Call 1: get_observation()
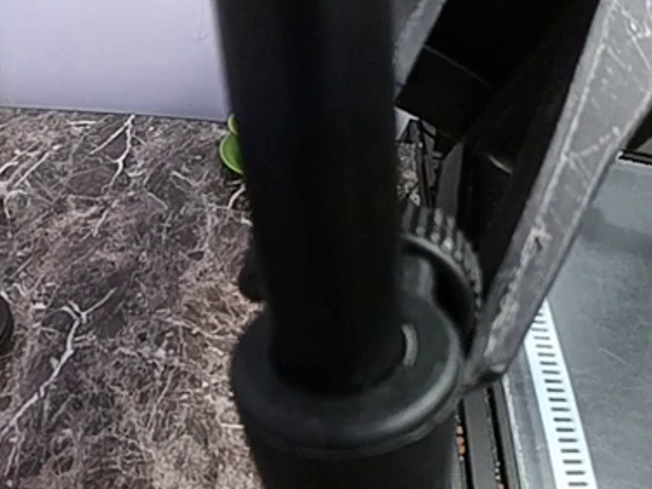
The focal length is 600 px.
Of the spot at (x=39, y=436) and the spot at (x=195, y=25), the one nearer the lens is the spot at (x=39, y=436).
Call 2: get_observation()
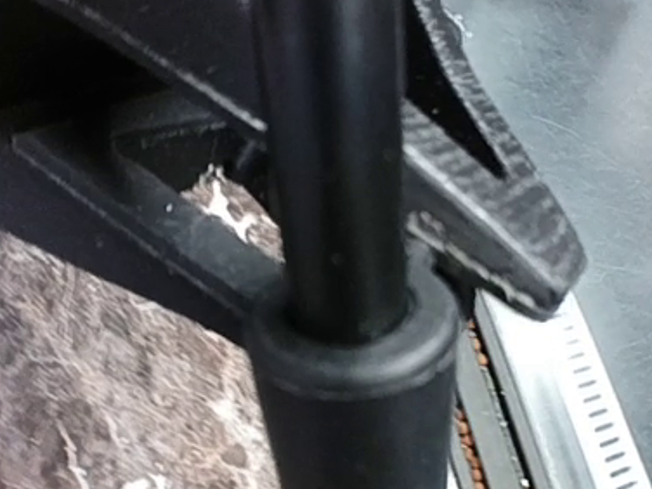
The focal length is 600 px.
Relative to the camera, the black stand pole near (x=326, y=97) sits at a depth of 0.040 meters.
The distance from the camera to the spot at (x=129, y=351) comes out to 0.383 meters.
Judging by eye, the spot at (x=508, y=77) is 0.538 meters from the camera.
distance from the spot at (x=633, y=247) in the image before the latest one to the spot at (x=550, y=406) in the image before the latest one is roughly 0.316 meters
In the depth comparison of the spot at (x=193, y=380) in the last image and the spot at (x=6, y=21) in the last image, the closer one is the spot at (x=6, y=21) in the last image.
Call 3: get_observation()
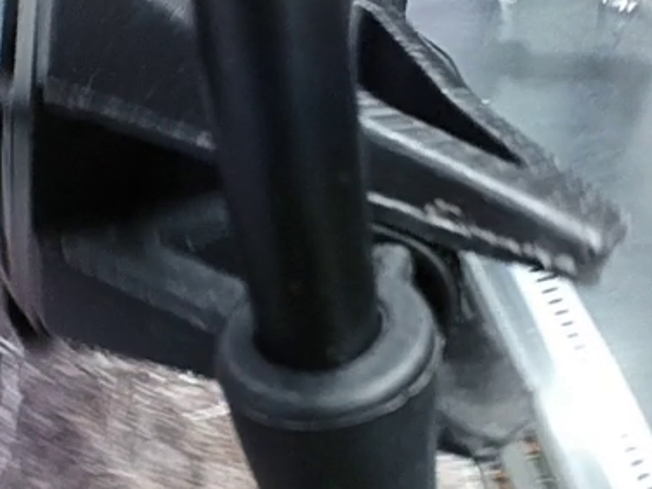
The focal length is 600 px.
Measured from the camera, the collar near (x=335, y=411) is 0.049 meters away.
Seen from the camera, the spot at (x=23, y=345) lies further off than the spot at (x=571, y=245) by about 0.395 meters.
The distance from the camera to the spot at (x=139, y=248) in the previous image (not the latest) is 0.075 meters.
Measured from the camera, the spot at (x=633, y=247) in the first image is 0.693 meters away.
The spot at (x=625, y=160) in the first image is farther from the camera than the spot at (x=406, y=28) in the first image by 0.813 meters.
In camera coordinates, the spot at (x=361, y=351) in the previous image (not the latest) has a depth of 0.049 meters.
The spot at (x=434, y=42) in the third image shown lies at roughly 0.689 meters from the camera.
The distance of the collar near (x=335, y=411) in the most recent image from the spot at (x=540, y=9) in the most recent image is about 0.821 meters.
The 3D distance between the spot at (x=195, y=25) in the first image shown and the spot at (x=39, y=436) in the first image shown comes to 0.620 meters.
